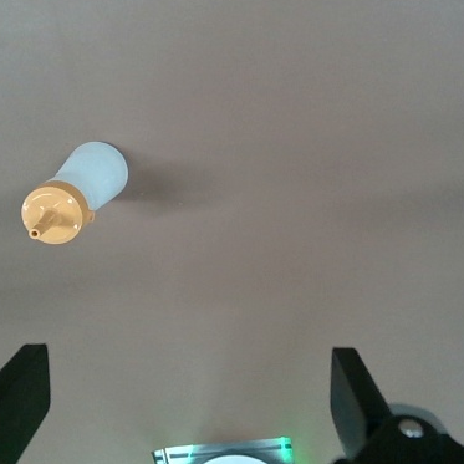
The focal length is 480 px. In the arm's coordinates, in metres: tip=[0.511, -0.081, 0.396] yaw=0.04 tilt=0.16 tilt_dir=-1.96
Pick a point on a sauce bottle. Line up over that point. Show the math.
Sauce bottle: pixel (76, 193)
Where the gripper would land: (235, 143)
Gap right in the image ≈ -0.133 m
Gap up in the image ≈ -0.016 m
Image right, in the arm's axes = (cos(yaw), sin(yaw)) = (cos(0.04), sin(0.04)) = (0.999, 0.040)
Image up, in the arm's axes = (-sin(yaw), cos(yaw)) = (-0.040, 0.999)
Move = gap right * image right + gap up * image up = -0.133 * (0.999, 0.040) + (-0.016) * (-0.040, 0.999) = (-0.132, -0.021) m
Target = tip + move = (0.511, -0.081) + (-0.132, -0.021) = (0.379, -0.102) m
Distance to move = sqrt((-0.132)^2 + (-0.021)^2) = 0.134 m
Lined up to begin with (within 0.02 m)? 0.134 >= 0.02, so no
